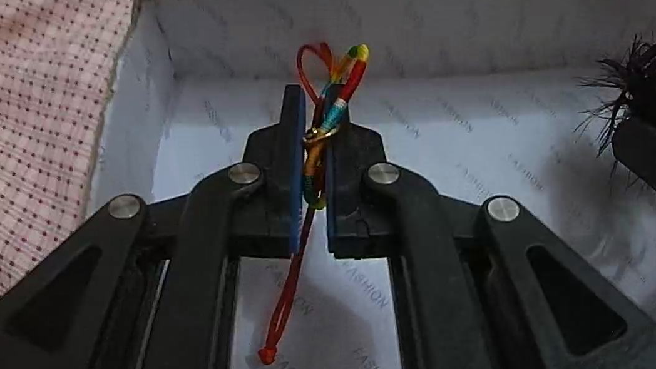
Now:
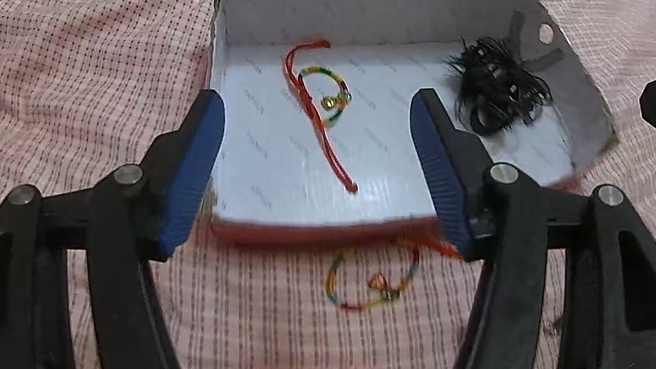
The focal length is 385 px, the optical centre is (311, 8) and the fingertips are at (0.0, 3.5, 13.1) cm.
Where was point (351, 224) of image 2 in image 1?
out of view
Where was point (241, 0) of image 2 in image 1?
[190, 5]
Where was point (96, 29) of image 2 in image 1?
out of view
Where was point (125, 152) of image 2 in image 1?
out of view
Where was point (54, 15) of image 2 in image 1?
out of view
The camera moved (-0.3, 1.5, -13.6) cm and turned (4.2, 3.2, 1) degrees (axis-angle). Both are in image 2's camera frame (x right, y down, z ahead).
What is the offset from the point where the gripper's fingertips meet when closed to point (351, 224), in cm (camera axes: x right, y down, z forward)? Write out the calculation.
Same point in image 1: out of view, so can't triangulate
Depth by eye ≈ 15.7 cm
Right of the camera ≈ 1.9 cm
Down from the camera ≈ 10.0 cm
Offset = (right, down, depth) - fingertips = (1.9, 10.0, 15.7) - (0.0, 3.5, 13.1) = (1.9, 6.5, 2.6) cm
If I closed now, would that point be between the fingertips? no
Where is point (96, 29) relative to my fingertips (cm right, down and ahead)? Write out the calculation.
Same point in image 1: out of view, so can't triangulate
Depth by eye ≈ 26.4 cm
Right of the camera ≈ -16.6 cm
Down from the camera ≈ 1.6 cm
Offset = (right, down, depth) - fingertips = (-16.6, 1.6, 26.4) - (0.0, 3.5, 13.1) = (-16.6, -1.9, 13.3) cm
If I closed now, would that point be between the fingertips? no
